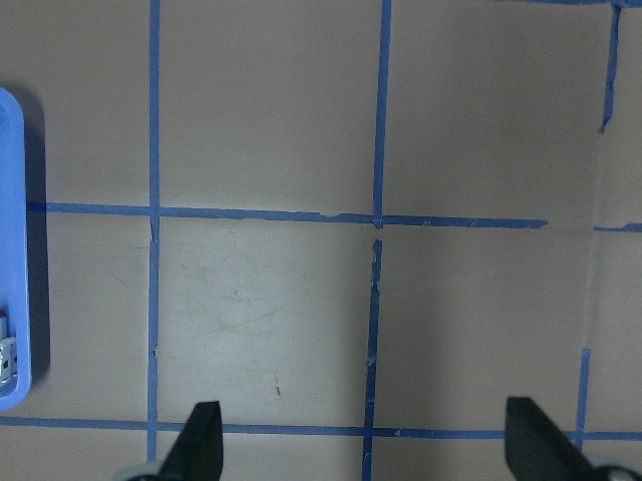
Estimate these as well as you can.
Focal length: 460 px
What depth does the camera see the surface at <318, 426> at in centimetres?
Answer: 52.0 cm
Find the depth of the surface at <253, 366>. Use centimetres.
Answer: 51.2 cm
How far is the surface at <413, 292> from where the picture was taken in centimetres?
Answer: 50.9 cm
Find the distance between the surface at <253, 366> and the surface at <329, 387>. Use centimetres.
Answer: 8.8 cm
In this image, is the surface at <9, 261> over 29 cm away from the camera?
Answer: yes
Are the camera and the surface at <512, 164> separated by more than 20 cm?
Answer: yes
Say how far the surface at <9, 261> is from the surface at <413, 292>. Use centimetres.
Answer: 43.0 cm
